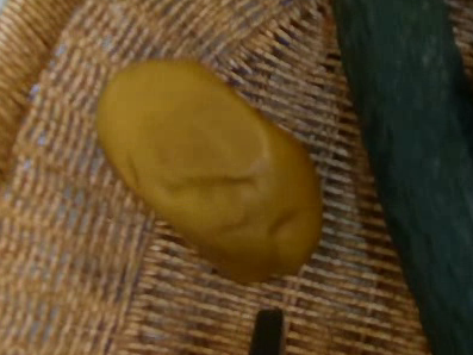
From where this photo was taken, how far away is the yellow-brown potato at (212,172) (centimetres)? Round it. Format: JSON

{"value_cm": 23}

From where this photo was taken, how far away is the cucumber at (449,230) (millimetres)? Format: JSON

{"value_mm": 219}

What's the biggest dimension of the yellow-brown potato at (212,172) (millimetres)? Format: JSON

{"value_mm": 88}

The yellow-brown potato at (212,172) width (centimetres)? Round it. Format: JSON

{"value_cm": 5}

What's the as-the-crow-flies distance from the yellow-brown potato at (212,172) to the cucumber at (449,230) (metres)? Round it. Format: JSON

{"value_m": 0.08}

